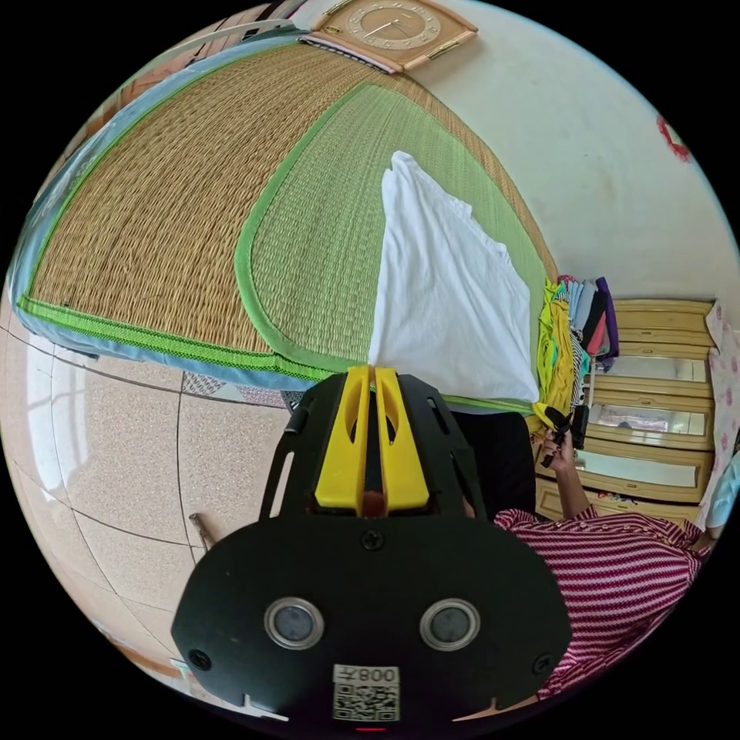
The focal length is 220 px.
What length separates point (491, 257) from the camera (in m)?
0.441

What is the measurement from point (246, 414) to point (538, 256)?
1479 mm

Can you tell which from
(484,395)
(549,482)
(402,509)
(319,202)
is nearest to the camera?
(402,509)

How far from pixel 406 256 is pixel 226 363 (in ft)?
0.860

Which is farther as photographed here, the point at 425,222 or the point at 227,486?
the point at 227,486

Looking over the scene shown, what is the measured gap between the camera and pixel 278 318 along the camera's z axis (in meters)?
0.188

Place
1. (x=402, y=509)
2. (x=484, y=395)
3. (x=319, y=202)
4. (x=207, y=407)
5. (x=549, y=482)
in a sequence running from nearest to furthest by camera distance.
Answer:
(x=402, y=509)
(x=319, y=202)
(x=484, y=395)
(x=207, y=407)
(x=549, y=482)

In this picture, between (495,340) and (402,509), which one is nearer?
(402,509)

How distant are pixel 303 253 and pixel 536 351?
34.76 inches

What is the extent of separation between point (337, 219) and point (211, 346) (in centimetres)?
20.3

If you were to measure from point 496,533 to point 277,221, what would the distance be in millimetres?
284

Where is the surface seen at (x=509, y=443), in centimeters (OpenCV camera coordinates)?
(37.9, 18.5, 51.6)

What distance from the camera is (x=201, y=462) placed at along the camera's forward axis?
60.6 centimetres

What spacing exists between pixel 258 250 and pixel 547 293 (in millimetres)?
1177

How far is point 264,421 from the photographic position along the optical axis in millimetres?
744

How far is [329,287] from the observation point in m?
0.221

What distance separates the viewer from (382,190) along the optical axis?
25.6 centimetres

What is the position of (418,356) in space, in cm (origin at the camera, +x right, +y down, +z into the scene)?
(6.3, -2.9, 29.4)

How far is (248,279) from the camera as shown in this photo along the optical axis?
0.559 feet

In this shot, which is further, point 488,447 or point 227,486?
point 227,486

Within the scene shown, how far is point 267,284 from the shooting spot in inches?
7.13

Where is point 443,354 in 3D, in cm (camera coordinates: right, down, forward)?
(11.0, -3.6, 32.5)

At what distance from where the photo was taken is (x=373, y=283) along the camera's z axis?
0.252 meters
